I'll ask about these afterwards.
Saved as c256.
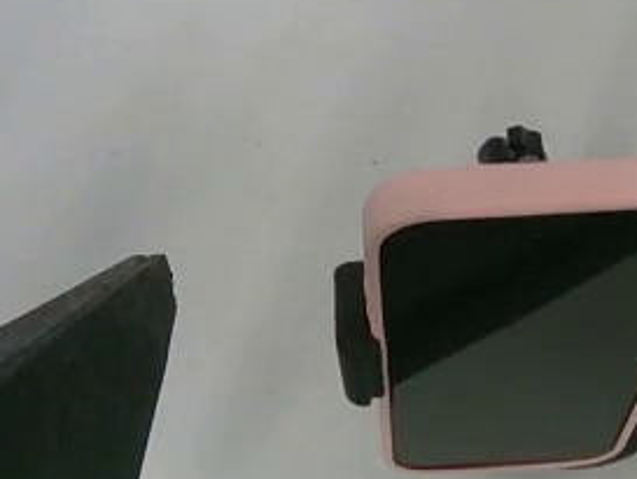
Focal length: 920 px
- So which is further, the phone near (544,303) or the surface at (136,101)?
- The surface at (136,101)
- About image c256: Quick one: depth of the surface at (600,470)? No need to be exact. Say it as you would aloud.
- Thirty-eight centimetres
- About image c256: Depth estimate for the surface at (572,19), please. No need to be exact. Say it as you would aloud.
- Forty-six centimetres
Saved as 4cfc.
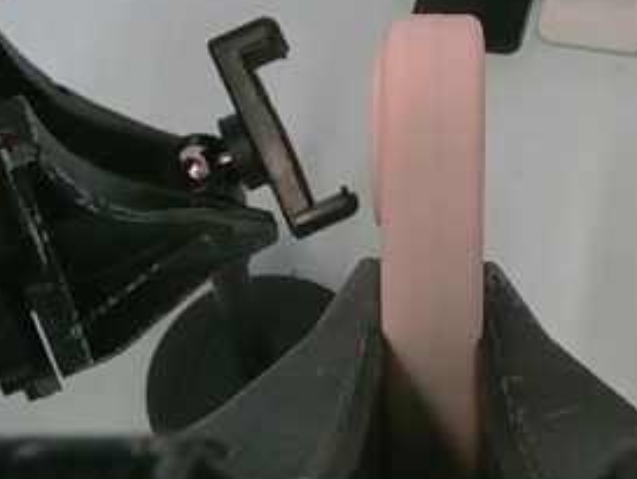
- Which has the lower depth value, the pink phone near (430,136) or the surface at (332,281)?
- The pink phone near (430,136)
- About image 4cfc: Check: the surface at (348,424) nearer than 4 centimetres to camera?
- No
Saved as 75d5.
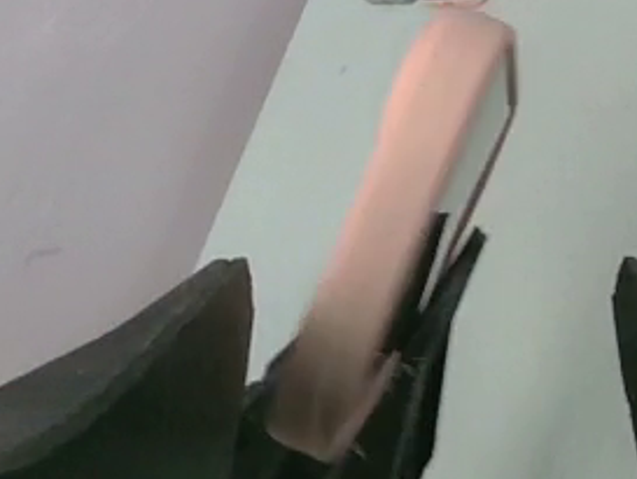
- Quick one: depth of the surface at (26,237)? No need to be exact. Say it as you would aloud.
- Eighty-four centimetres
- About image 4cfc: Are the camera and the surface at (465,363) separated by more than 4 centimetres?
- Yes
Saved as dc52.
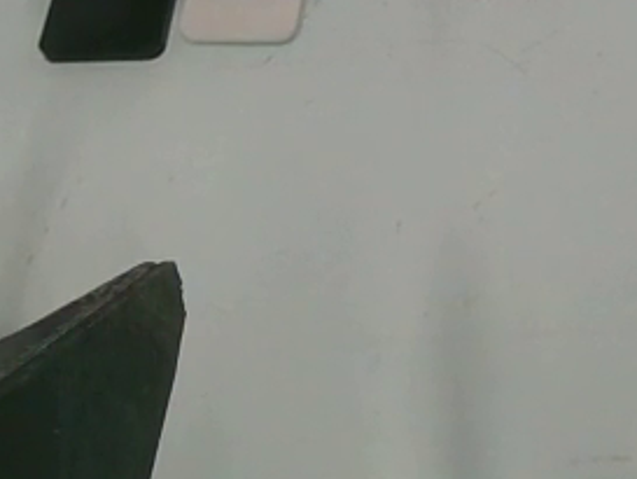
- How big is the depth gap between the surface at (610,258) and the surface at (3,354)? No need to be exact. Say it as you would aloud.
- Thirty centimetres
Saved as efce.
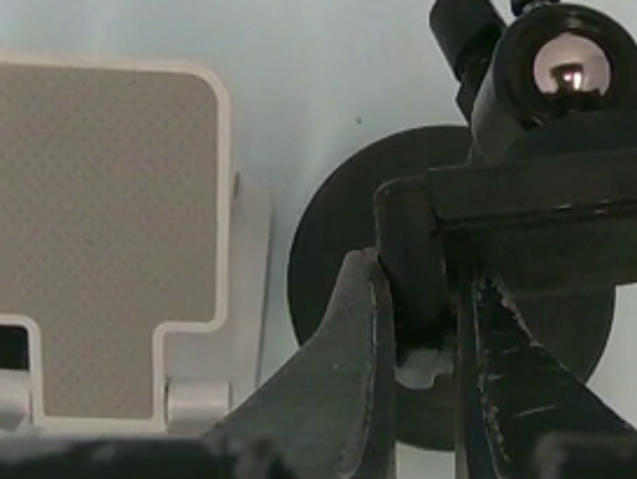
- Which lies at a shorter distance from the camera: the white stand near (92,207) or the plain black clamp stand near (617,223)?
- The plain black clamp stand
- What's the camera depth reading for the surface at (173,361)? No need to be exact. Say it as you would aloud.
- Twenty-five centimetres
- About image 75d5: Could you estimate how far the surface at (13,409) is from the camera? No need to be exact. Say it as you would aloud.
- Nine centimetres
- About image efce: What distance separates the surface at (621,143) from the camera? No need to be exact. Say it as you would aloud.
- Thirteen centimetres
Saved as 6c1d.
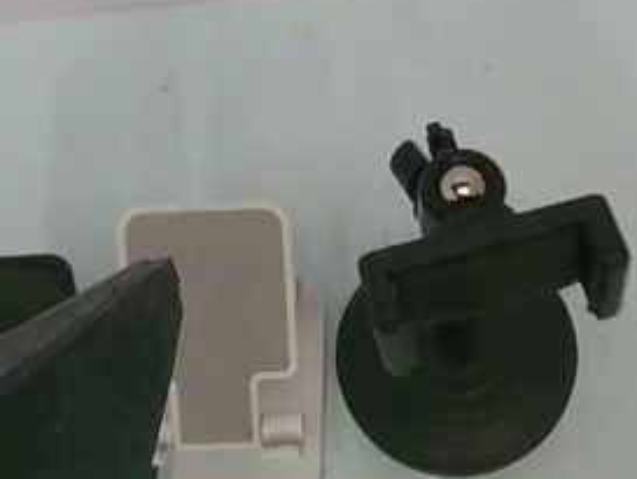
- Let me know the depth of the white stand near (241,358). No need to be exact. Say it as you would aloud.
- Thirty-five centimetres
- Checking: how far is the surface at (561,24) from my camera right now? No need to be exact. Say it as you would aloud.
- Fifty centimetres
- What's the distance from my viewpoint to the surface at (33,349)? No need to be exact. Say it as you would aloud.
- Eleven centimetres
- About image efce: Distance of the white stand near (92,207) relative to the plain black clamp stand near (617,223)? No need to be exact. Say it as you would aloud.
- Fourteen centimetres
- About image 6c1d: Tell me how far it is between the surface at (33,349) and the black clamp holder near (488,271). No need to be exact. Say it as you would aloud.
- Sixteen centimetres
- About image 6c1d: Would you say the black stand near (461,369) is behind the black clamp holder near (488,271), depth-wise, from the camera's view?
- Yes
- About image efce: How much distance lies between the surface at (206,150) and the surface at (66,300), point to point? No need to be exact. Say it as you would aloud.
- Five centimetres
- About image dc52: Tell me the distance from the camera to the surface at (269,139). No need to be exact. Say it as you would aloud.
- Forty-seven centimetres
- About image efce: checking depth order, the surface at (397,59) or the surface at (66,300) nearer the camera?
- The surface at (66,300)
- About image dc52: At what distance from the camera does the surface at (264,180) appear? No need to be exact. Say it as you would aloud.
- Forty-six centimetres
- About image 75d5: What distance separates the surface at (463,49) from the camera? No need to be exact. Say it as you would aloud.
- Twelve centimetres
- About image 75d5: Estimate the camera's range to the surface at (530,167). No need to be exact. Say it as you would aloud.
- Sixty-one centimetres
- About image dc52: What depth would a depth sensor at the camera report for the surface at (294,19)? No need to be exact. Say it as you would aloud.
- Fifty centimetres
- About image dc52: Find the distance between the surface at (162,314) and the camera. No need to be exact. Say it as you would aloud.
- Fifteen centimetres
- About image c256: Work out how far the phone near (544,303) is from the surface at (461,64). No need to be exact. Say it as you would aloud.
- Twenty-eight centimetres
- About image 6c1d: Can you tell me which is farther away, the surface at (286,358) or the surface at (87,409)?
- The surface at (286,358)
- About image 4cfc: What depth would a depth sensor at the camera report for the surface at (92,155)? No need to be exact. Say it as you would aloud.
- Thirty centimetres
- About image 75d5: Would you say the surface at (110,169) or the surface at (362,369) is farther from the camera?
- The surface at (110,169)
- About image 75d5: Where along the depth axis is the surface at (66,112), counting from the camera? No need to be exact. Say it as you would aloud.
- Eighty-five centimetres
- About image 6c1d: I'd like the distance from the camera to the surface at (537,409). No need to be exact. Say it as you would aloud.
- Forty centimetres
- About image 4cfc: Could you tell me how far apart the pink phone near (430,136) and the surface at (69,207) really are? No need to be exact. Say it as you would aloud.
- Nineteen centimetres
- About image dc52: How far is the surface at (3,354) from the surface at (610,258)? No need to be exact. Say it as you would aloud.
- Thirty-five centimetres
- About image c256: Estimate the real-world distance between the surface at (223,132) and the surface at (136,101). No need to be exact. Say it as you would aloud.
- Six centimetres
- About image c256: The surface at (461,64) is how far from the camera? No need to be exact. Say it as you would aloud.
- Forty-seven centimetres
